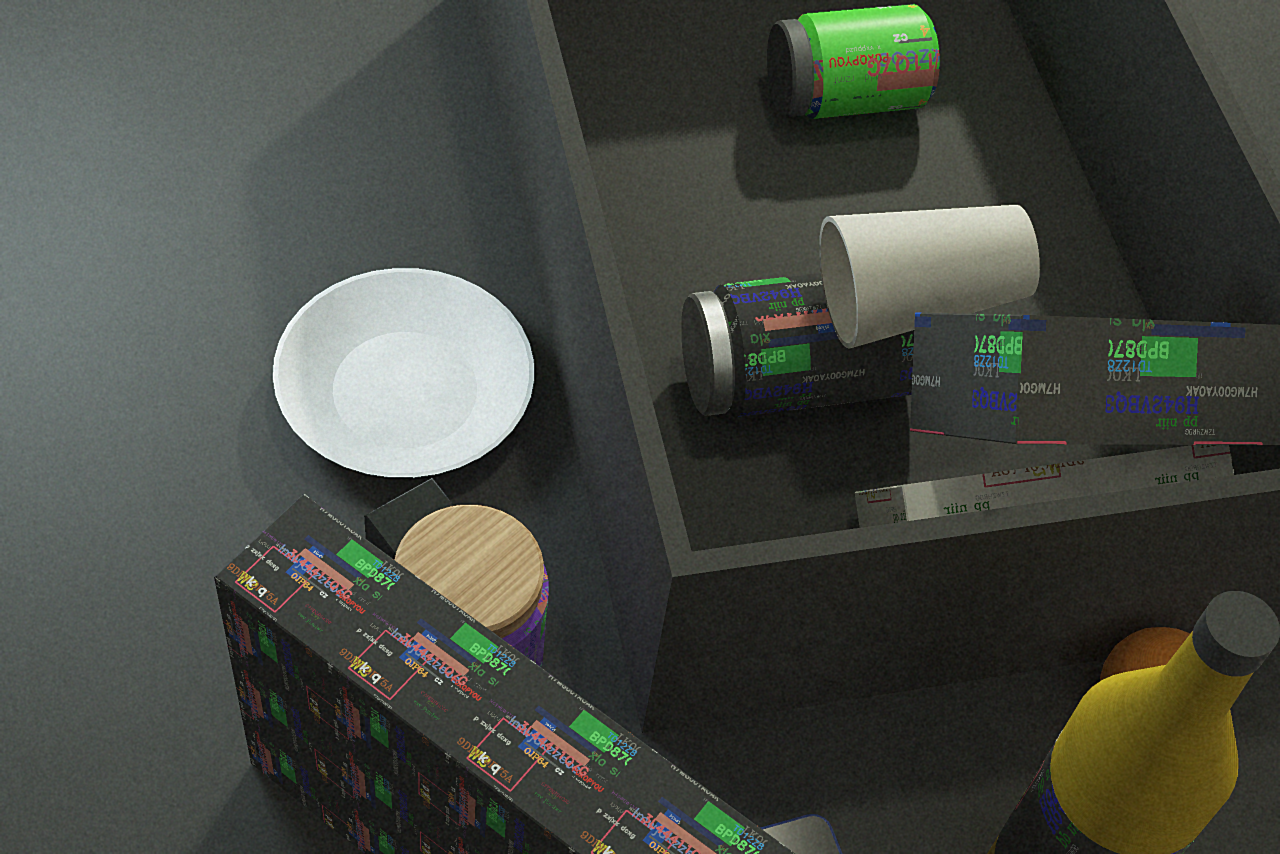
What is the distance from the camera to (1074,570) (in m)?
0.987

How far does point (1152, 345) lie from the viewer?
0.988m

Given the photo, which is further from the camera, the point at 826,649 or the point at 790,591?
the point at 826,649

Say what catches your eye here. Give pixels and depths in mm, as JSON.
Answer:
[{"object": "plate", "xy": [403, 372], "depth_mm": 1160}]

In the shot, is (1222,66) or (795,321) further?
(1222,66)

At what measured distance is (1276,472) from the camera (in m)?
0.966

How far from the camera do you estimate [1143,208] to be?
1.225 metres

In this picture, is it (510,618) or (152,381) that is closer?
(510,618)

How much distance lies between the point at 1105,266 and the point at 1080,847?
49.8 cm

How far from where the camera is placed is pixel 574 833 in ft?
2.603

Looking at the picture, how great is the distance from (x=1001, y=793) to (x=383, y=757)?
36.2 centimetres

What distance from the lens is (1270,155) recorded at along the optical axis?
4.375 ft

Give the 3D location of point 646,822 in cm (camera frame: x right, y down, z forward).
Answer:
(0.3, 16.6, 79.9)

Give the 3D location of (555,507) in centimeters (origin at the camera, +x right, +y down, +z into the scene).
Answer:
(-5.0, 4.7, 111.9)

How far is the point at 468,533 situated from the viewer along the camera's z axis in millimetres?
930

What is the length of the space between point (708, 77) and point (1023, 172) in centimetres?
22.7

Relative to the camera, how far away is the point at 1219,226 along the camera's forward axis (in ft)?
3.712

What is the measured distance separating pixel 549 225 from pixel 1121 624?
0.404 meters
